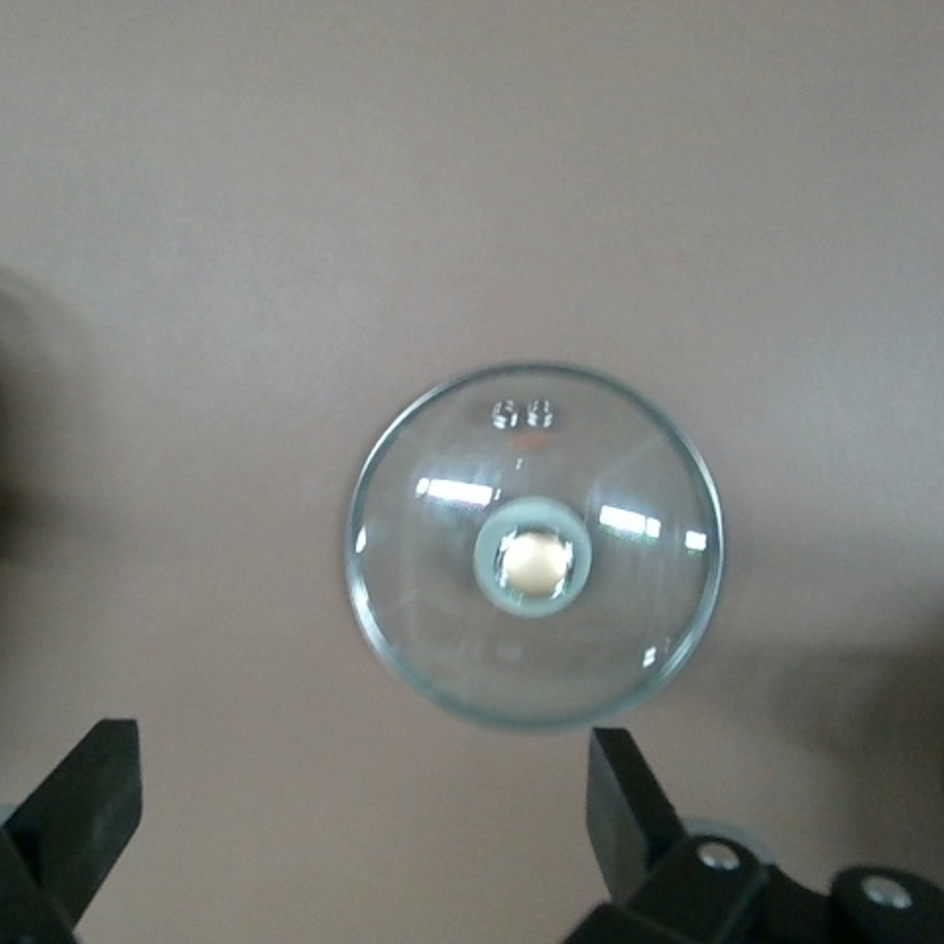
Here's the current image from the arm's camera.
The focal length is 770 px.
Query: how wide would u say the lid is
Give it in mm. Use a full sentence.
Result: The real-world width of the lid is close to 244 millimeters.
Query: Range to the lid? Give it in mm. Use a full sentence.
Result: The lid is at a depth of 509 millimeters.
